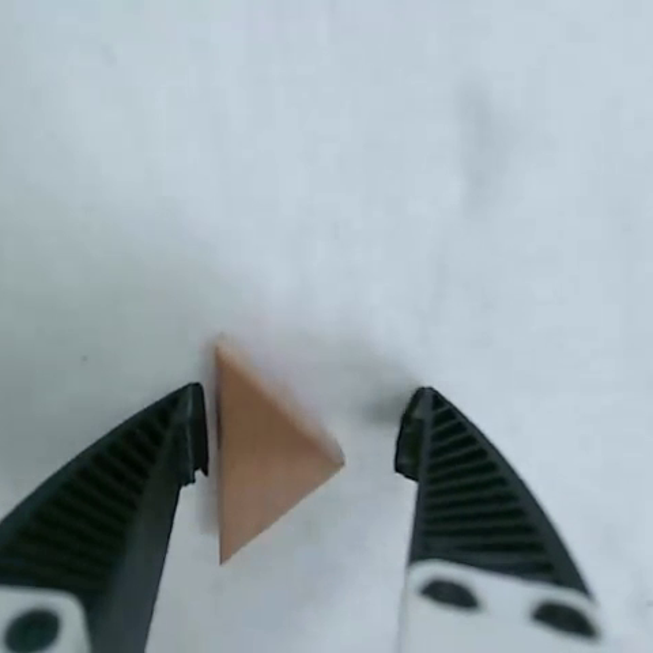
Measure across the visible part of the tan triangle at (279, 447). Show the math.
Actual span ≈ 2.5 cm
Edges: (215, 451), (337, 444)
Apparent span = sqrt((337 - 215)^2 + (451 - 444)^2) = 122 px
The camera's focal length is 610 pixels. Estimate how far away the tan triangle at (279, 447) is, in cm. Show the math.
Depth = focal length * actual span / apparent span = 610 * 2.5 / 122 = 12.5 cm
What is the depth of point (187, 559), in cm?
13.3
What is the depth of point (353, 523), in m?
0.13
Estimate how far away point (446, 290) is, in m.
0.11
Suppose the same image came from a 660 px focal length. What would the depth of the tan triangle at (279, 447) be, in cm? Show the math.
Depth = focal length * actual span / apparent span = 660 * 2.5 / 122 = 13.5 cm
